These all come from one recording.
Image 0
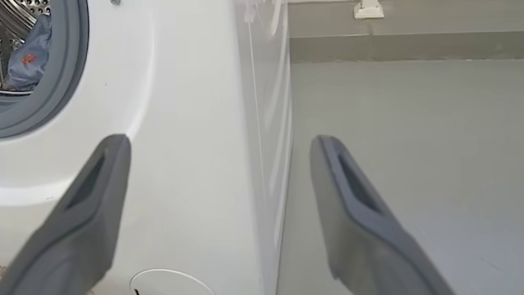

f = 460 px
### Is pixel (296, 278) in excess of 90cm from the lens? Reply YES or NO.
NO.

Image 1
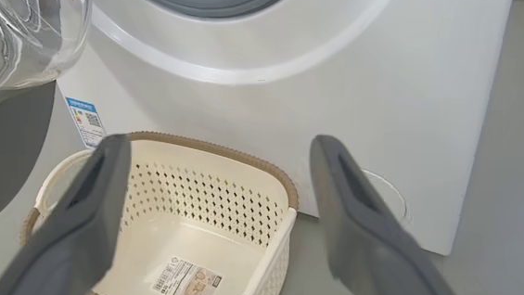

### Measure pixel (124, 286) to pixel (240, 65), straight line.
That's roughly 30.2cm.

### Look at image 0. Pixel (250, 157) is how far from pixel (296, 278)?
They're about 29.3cm apart.

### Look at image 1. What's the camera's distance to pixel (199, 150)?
56.1cm or so.

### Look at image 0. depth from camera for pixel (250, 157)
Approximately 38.7cm.

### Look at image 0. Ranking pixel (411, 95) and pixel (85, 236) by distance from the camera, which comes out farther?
The farther one is pixel (411, 95).

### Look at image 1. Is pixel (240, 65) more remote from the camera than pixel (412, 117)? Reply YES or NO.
YES.

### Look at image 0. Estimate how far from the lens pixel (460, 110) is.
It's roughly 91.8cm from the lens.

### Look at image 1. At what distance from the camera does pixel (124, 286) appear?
The camera is 56.7cm from pixel (124, 286).

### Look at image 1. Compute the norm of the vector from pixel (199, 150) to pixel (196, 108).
Around 5.2cm.

